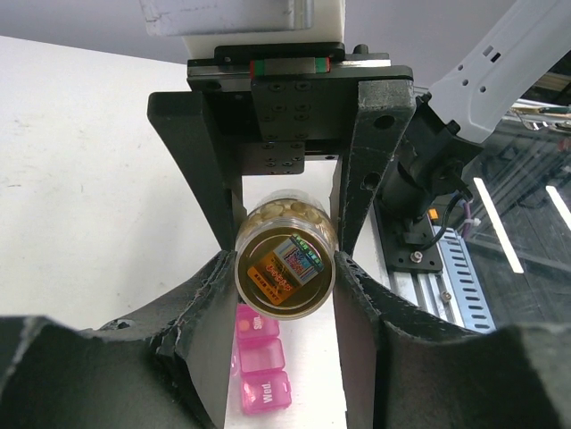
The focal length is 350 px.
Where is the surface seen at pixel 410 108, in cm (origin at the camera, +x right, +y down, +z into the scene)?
(4.5, -3.9, 12.5)

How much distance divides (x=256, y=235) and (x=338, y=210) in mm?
50

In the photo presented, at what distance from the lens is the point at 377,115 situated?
12.8 centimetres

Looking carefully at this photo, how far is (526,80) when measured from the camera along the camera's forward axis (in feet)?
0.985

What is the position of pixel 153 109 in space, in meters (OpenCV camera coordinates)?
(-0.049, -0.040, 0.128)

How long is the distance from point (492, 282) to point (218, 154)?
0.405 meters

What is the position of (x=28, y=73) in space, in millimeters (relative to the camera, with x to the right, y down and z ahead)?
(-365, -205, 491)

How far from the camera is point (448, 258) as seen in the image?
1.420ft

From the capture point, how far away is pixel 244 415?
0.951ft

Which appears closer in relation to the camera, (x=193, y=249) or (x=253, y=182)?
(x=193, y=249)

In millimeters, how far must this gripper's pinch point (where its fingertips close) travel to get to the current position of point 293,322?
214

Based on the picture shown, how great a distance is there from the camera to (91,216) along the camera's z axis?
1.229ft

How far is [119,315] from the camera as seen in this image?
0.320 m

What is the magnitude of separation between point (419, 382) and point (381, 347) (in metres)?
0.016

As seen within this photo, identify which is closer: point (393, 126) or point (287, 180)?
point (393, 126)

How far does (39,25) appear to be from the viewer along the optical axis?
559mm

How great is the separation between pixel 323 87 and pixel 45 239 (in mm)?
344

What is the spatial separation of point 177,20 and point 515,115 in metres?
0.769

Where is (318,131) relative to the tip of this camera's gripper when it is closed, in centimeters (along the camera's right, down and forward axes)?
(1.5, -5.8, 1.5)

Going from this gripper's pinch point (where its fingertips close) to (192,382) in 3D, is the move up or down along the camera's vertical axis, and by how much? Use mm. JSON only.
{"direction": "down", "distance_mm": 18}

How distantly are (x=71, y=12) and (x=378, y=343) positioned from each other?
0.692 metres

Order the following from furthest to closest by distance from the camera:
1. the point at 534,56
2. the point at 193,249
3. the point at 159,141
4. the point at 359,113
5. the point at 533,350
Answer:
the point at 159,141
the point at 193,249
the point at 534,56
the point at 359,113
the point at 533,350

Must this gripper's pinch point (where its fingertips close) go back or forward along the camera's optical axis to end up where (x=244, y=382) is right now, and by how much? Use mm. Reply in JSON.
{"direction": "forward", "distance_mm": 136}

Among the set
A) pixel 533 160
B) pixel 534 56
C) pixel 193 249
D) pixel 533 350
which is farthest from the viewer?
pixel 533 160

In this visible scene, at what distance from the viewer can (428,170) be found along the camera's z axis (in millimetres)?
356

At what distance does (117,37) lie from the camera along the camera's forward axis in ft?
1.891
